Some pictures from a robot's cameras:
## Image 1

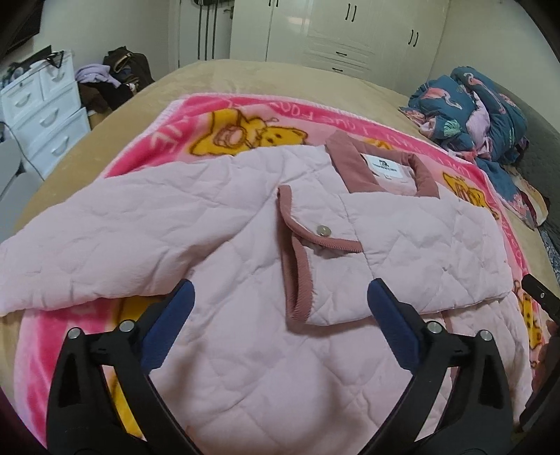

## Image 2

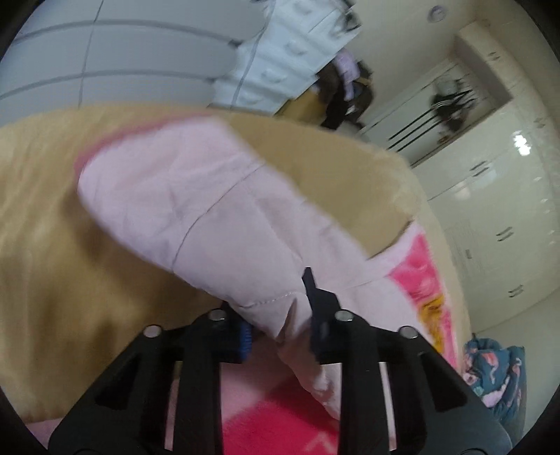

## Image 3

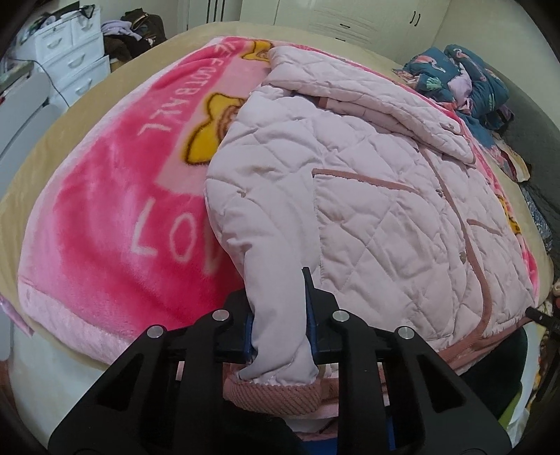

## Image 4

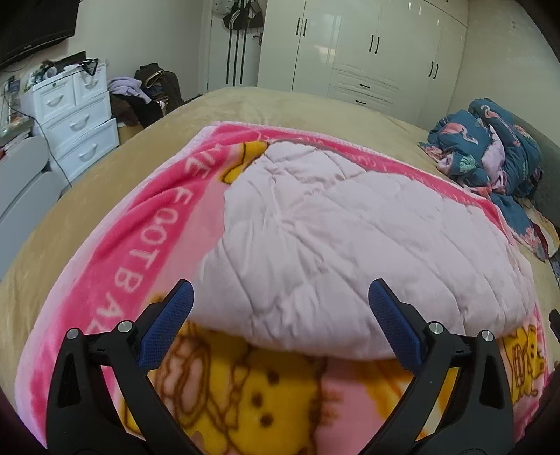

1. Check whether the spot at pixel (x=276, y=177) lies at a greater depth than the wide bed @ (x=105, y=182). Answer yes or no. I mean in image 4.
no
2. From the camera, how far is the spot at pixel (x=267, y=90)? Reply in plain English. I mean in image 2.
The estimated depth of the spot at pixel (x=267, y=90) from the camera is 1026 millimetres.
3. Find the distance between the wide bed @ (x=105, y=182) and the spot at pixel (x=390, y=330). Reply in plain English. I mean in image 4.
Straight-line distance, the wide bed @ (x=105, y=182) to the spot at pixel (x=390, y=330): 535 millimetres.
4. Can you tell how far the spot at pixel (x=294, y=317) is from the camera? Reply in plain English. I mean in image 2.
Judging by eye, the spot at pixel (x=294, y=317) is 84 millimetres from the camera.
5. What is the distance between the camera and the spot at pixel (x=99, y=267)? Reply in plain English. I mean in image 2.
From the lens, the spot at pixel (x=99, y=267) is about 104 millimetres away.
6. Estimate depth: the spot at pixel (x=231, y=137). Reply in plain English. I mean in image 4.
Looking through the camera, the spot at pixel (x=231, y=137) is about 500 millimetres away.
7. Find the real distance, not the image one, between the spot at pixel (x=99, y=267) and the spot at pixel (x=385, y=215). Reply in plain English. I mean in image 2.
Straight-line distance, the spot at pixel (x=99, y=267) to the spot at pixel (x=385, y=215): 499 millimetres.
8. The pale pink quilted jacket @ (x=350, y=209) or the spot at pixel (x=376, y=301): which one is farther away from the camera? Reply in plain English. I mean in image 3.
Comparing how far the pale pink quilted jacket @ (x=350, y=209) and the spot at pixel (x=376, y=301) are from the camera, the farther is the pale pink quilted jacket @ (x=350, y=209).
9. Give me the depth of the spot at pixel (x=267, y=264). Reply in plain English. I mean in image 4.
The z-distance from the camera to the spot at pixel (x=267, y=264) is 159 millimetres.
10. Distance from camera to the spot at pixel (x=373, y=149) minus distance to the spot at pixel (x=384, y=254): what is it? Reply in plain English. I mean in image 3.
Seen from the camera, the spot at pixel (x=373, y=149) lies further off than the spot at pixel (x=384, y=254) by about 92 millimetres.
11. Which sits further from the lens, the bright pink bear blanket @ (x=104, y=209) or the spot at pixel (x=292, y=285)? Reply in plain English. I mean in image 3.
Comparing the spot at pixel (x=292, y=285) with the bright pink bear blanket @ (x=104, y=209), the object at greater depth is the bright pink bear blanket @ (x=104, y=209).
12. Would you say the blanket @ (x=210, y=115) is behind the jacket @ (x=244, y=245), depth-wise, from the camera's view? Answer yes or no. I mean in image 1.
yes
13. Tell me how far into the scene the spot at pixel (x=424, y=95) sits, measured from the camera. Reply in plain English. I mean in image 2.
The camera sees the spot at pixel (x=424, y=95) at a depth of 2086 millimetres.
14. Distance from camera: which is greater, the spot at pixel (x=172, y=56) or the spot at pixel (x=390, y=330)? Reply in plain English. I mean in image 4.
Of the spot at pixel (x=172, y=56) and the spot at pixel (x=390, y=330), the one sitting further away is the spot at pixel (x=172, y=56).
